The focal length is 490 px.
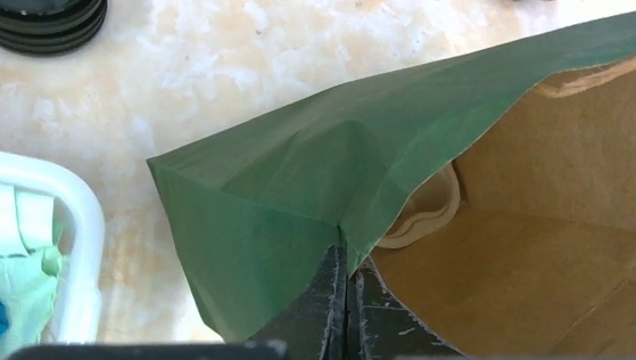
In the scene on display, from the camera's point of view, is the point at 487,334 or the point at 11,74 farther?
the point at 11,74

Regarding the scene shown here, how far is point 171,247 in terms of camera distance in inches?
14.56

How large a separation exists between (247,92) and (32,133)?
15.6 centimetres

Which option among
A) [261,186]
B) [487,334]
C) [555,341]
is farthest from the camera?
[487,334]

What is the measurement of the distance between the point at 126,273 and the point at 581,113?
31.1 cm

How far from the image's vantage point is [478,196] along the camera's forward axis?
32.6 cm

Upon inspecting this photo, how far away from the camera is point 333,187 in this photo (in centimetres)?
14.8

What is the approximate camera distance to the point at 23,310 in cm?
30.7

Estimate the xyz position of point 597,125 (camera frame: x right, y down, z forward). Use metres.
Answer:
(0.139, -0.027, 0.236)

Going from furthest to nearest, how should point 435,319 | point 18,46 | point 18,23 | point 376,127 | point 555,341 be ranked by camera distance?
point 18,46, point 18,23, point 435,319, point 555,341, point 376,127

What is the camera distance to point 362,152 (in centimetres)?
14.4

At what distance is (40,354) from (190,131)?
1.200ft

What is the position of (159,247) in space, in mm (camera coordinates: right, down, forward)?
(-116, 50, 367)

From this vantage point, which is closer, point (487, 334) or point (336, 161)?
point (336, 161)

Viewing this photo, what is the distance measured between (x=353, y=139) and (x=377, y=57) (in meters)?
0.32

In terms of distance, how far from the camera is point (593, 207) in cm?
25.2

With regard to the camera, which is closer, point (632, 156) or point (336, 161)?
point (336, 161)

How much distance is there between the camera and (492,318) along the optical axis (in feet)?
0.79

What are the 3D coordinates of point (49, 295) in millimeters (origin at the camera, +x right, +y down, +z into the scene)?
(-160, 69, 300)

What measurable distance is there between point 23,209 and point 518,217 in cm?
27.6

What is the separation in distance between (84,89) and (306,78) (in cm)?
17.1

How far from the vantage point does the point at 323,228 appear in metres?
0.14

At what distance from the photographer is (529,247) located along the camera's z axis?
271 mm
